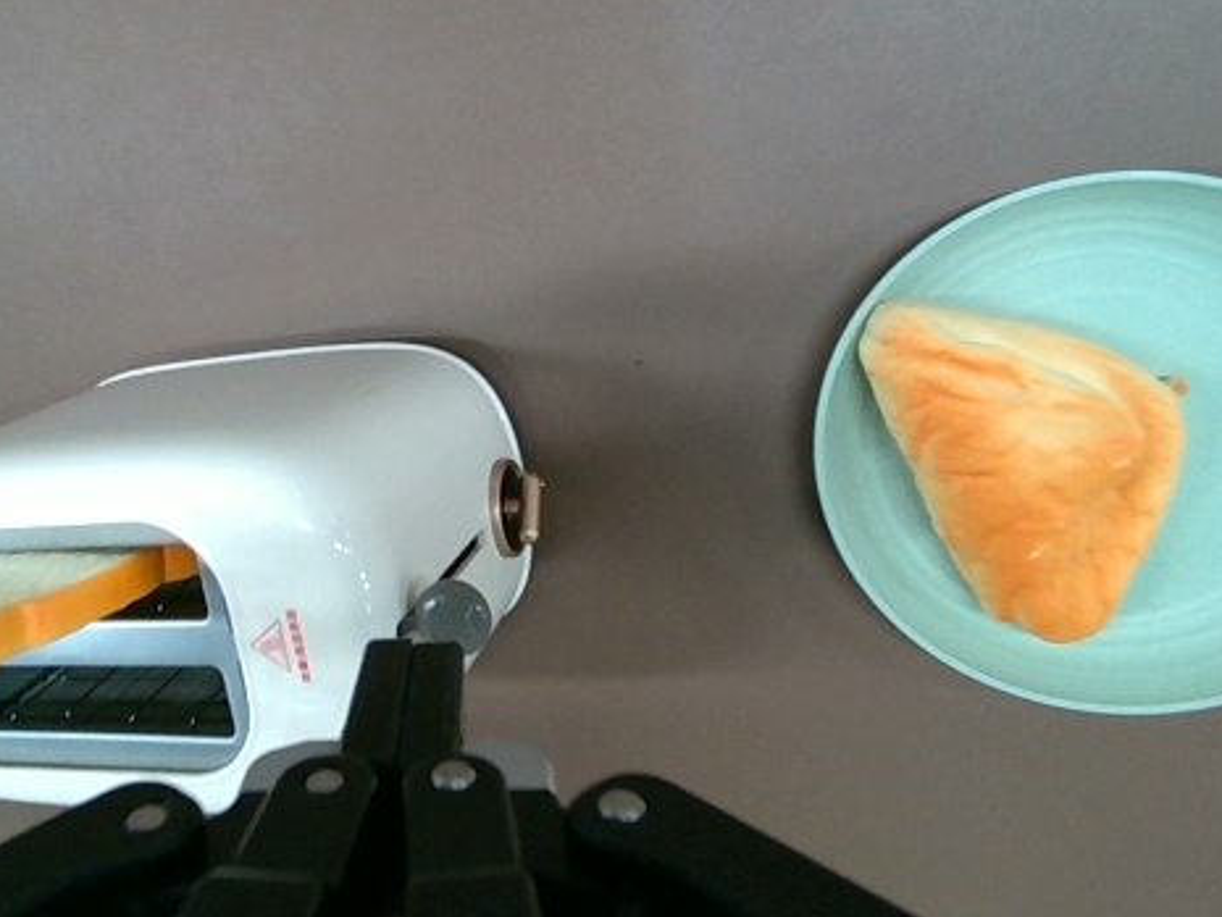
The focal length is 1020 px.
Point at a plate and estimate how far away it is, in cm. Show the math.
Location: (1178, 269)
Opposite edges: (1065, 179), (1065, 705)
Size in pixels = 705 − 179 = 526 px
True size ≈ 19.6 cm
Depth = focal length × true size / size in pixels = 1020 × 19.6 / 526 = 38.0 cm
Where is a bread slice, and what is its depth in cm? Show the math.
Location: (1039, 445)
Opposite edges: (873, 394), (1155, 535)
Size in pixels = √((1155 − 873)² + (535 − 394)²) = 315 px
True size ≈ 10.8 cm
Depth = focal length × true size / size in pixels = 1020 × 10.8 / 315 = 35.0 cm
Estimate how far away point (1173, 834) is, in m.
0.391
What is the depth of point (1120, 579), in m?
0.358
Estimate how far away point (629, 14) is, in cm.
39.4
